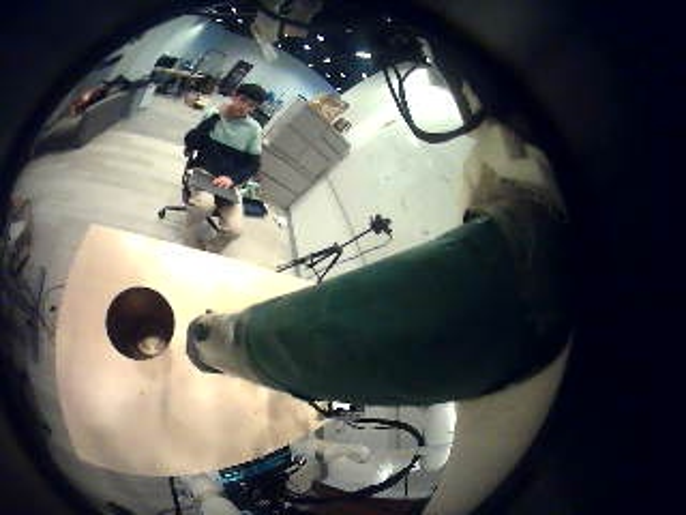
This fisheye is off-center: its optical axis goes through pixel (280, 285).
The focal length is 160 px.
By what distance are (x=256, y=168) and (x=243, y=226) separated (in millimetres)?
506

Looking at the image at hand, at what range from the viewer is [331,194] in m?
1.745

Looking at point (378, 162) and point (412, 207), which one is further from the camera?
point (378, 162)

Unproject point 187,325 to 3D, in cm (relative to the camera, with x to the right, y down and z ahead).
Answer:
(-29.3, 12.1, 44.1)

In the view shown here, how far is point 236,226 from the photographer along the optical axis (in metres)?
0.954

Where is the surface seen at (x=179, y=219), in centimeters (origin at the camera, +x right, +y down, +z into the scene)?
(-99.0, -62.9, 129.5)

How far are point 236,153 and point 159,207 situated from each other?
925 mm

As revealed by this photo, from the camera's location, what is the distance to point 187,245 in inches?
50.13

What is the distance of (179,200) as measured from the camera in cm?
135.4

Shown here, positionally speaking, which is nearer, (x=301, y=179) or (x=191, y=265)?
(x=191, y=265)

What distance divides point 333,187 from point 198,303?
1979mm

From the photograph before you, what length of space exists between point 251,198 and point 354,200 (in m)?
1.343

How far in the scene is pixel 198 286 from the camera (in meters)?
0.510

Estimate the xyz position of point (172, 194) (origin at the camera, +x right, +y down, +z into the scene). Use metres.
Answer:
(-1.154, -0.960, 1.321)

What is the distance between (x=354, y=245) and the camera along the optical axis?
55.68 inches

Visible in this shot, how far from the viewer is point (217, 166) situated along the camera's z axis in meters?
0.895

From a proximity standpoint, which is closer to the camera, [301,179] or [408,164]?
[408,164]

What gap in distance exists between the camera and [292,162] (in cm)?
170.7

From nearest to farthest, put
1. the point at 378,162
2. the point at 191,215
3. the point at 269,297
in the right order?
the point at 269,297 → the point at 191,215 → the point at 378,162

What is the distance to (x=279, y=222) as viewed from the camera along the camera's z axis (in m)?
2.214

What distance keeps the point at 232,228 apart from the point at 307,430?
1150 millimetres

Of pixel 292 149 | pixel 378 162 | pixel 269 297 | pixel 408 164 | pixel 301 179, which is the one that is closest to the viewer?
pixel 269 297

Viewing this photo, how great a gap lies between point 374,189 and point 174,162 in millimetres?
2374
